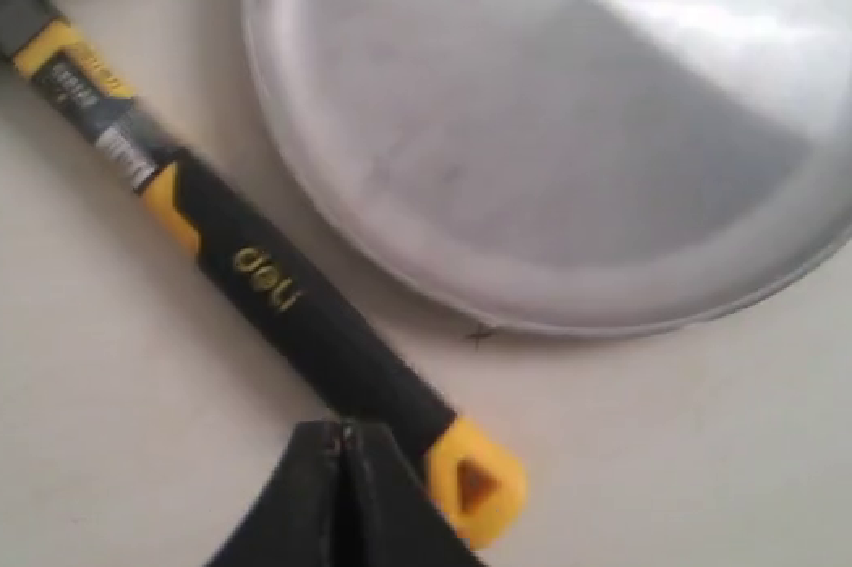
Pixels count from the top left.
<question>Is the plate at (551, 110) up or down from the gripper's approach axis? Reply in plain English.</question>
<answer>It's up in the gripper's frame.</answer>
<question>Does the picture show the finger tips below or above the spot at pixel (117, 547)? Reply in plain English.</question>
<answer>The finger tips appear above the spot at pixel (117, 547) in the picture.</answer>
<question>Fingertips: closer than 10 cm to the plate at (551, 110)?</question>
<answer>no</answer>
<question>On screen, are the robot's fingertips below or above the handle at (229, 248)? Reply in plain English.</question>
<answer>The robot's fingertips appear below the handle at (229, 248) in the shot.</answer>
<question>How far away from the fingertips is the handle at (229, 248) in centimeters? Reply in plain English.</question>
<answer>roughly 16.2 cm</answer>
